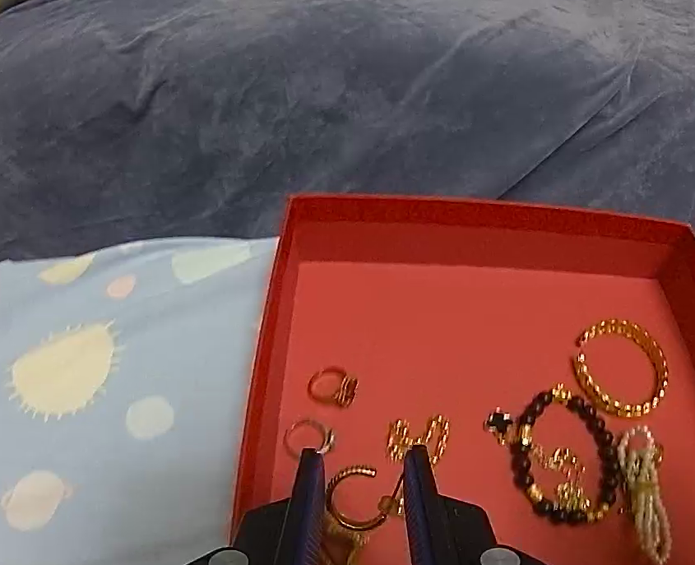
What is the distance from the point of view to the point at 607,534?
0.188 meters

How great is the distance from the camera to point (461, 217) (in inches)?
10.72

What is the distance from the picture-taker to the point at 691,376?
24.2 cm

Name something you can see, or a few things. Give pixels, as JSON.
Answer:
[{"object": "gold hoop", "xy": [353, 495]}]

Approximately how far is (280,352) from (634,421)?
184mm

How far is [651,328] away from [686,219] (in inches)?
23.85

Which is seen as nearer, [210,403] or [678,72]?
[210,403]

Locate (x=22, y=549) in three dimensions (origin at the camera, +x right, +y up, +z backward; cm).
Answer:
(-15.4, -11.8, -17.8)

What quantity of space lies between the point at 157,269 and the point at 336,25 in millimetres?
482

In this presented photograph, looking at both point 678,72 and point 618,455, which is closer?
point 618,455

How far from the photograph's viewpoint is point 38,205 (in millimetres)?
724

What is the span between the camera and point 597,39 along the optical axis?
0.652 metres

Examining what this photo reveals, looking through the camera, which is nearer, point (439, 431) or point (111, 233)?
point (439, 431)

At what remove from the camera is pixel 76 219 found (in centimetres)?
75.2

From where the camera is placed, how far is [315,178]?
711 mm

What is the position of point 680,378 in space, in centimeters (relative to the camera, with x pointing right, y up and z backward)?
(18.9, -5.0, -24.1)

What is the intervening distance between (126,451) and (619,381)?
0.255m

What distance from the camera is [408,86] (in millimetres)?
645
